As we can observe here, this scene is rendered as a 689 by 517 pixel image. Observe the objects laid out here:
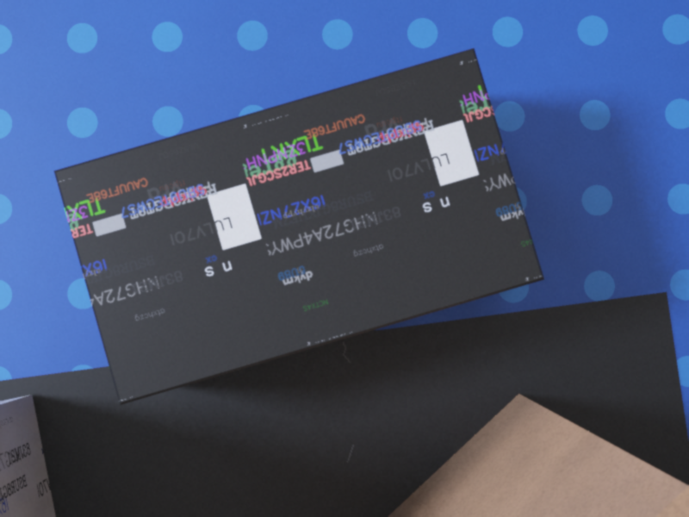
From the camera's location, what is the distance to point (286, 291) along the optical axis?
0.916ft

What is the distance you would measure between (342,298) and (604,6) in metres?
0.161

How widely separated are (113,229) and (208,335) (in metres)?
0.043

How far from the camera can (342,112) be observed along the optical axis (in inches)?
11.08

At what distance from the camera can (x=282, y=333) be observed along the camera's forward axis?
27.9 centimetres

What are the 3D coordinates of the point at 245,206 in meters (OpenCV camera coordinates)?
(-0.030, -0.016, 0.280)

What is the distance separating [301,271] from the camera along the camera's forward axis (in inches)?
11.00

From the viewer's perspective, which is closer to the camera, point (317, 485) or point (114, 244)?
point (114, 244)

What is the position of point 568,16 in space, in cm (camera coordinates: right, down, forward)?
(8.4, -9.0, 35.1)

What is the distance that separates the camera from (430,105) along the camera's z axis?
282 mm

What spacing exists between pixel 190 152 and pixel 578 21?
0.527 ft

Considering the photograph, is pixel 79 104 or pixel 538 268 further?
pixel 79 104

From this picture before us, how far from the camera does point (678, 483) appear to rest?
0.179 m

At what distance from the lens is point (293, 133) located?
0.923 ft

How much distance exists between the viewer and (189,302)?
279mm

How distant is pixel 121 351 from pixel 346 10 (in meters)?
0.155

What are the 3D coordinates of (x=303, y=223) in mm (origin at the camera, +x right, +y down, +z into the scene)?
(-12, -10, 280)

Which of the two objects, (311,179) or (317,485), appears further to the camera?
(317,485)

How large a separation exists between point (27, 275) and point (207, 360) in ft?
0.346

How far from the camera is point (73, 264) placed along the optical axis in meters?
0.347

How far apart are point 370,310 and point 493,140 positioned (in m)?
0.063
